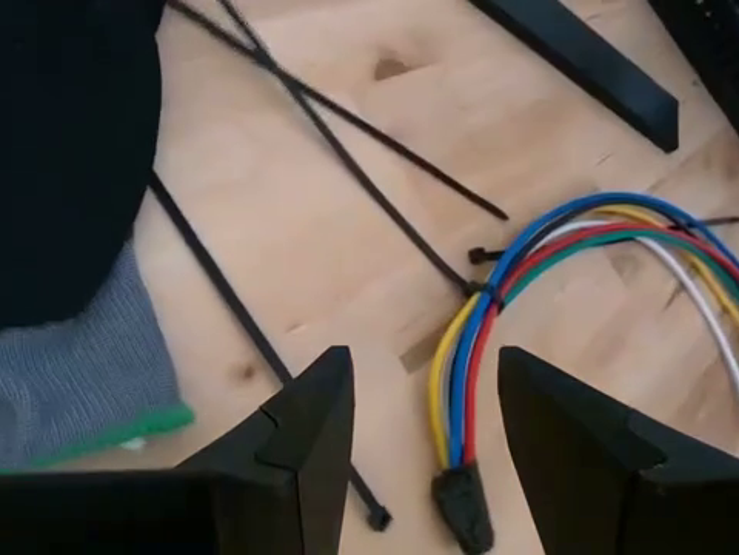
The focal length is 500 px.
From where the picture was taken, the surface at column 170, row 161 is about 0.199 m away.
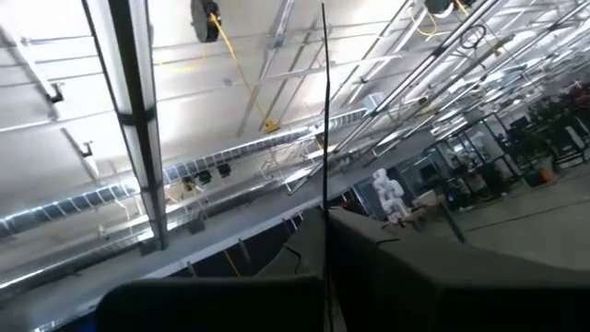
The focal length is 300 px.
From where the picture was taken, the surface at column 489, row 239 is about 3.802 m away.
